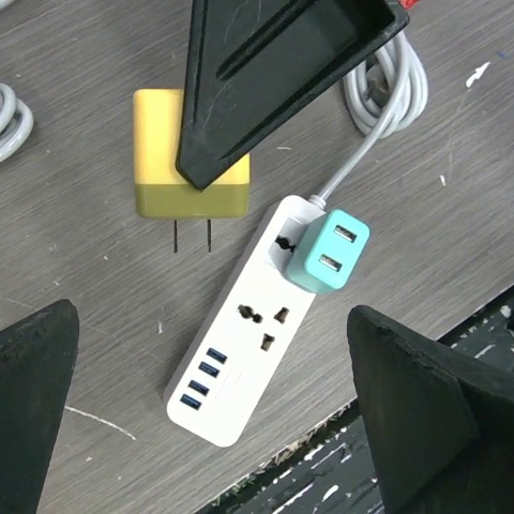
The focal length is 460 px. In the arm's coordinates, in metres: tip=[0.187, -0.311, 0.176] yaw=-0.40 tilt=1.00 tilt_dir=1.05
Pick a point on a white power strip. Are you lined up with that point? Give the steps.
White power strip: pixel (224, 374)
Going straight down, the gripper lands at: (171, 315)
Error right in the picture ≈ 0.029 m
Error up in the picture ≈ -0.035 m
Picture right, in the arm's axes = (cos(yaw), sin(yaw)) = (cos(-0.40), sin(-0.40)) = (0.921, -0.389)
Picture up, in the arm's axes = (-sin(yaw), cos(yaw)) = (0.389, 0.921)
Move = error right × picture right + error up × picture up = 0.029 × (0.921, -0.389) + (-0.035) × (0.389, 0.921) = (0.013, -0.044) m
Goal = tip + move = (0.187, -0.311) + (0.013, -0.044) = (0.200, -0.355) m
Distance to move = √(0.013² + (-0.044)²) = 0.046 m
Lined up (within 0.02 m)? 0.046 ≥ 0.02, so no
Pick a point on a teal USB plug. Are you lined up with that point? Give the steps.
Teal USB plug: pixel (337, 235)
Going straight down, the gripper lands at: (171, 315)
Error right in the picture ≈ 0.081 m
Error up in the picture ≈ 0.042 m
Picture right, in the arm's axes = (cos(yaw), sin(yaw)) = (cos(-0.40), sin(-0.40)) = (0.921, -0.389)
Picture up, in the arm's axes = (-sin(yaw), cos(yaw)) = (0.389, 0.921)
Move = error right × picture right + error up × picture up = 0.081 × (0.921, -0.389) + 0.042 × (0.389, 0.921) = (0.091, 0.007) m
Goal = tip + move = (0.187, -0.311) + (0.091, 0.007) = (0.278, -0.304) m
Distance to move = √(0.091² + 0.007²) = 0.091 m
Lined up (within 0.02 m)? 0.091 ≥ 0.02, so no
